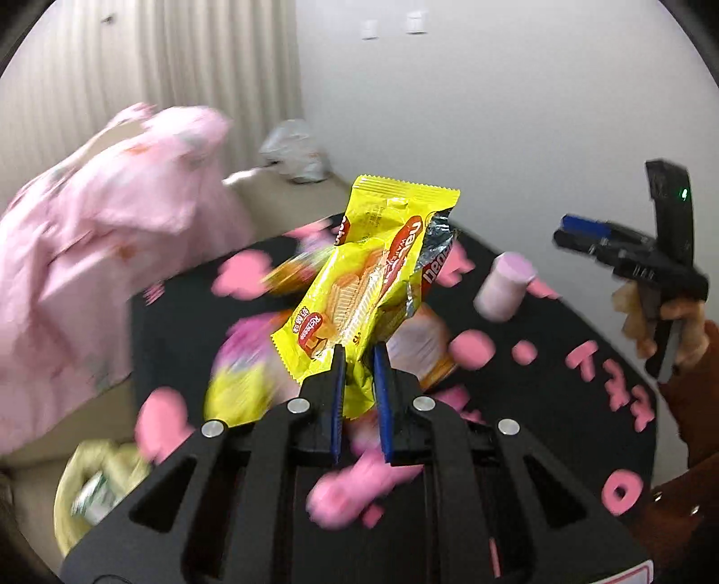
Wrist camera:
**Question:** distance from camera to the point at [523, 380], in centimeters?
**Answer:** 23.1 cm

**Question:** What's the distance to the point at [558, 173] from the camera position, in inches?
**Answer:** 20.1 in

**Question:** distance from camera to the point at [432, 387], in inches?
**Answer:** 9.0 in

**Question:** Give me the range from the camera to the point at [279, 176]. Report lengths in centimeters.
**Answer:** 180.5 cm

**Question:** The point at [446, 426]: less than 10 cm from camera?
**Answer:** yes

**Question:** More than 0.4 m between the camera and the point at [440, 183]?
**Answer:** yes

